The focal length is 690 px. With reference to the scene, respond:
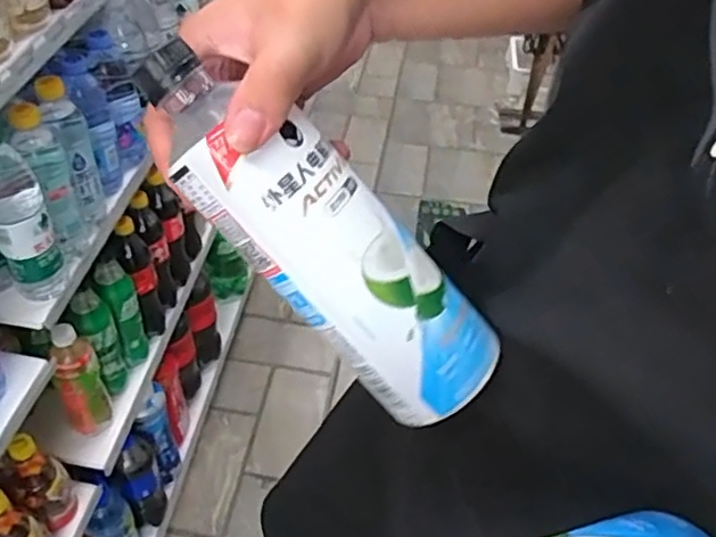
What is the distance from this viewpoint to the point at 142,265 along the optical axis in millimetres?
1071

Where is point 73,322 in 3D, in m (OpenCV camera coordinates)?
(-0.394, 0.075, 0.930)

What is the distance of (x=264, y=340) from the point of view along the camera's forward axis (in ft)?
5.74

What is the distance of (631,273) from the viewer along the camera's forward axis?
11.37 inches

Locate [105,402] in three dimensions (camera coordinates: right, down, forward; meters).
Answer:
(-0.387, 0.205, 1.032)

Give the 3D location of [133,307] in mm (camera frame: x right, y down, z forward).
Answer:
(-345, 61, 1042)

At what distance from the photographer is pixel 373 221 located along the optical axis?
0.32 meters

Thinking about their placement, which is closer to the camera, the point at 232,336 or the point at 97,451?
the point at 97,451

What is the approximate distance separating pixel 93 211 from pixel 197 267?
42.6 centimetres

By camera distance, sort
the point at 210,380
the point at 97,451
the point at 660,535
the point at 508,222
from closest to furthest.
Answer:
the point at 660,535 → the point at 508,222 → the point at 97,451 → the point at 210,380

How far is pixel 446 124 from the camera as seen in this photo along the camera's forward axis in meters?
2.58

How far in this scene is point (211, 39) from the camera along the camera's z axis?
32.1 cm

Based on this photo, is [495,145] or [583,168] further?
[495,145]

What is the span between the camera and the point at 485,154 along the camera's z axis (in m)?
2.46

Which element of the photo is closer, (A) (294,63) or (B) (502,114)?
(A) (294,63)

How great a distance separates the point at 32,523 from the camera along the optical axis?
862 millimetres

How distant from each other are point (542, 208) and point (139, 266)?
84.1 centimetres

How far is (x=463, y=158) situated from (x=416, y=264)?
2.16 m

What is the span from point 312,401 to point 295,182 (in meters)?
1.43

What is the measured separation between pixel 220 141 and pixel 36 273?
0.59 meters

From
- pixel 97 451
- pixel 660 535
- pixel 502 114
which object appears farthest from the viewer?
pixel 502 114

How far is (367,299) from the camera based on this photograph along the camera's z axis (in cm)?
31.4

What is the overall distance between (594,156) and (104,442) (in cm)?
90.8
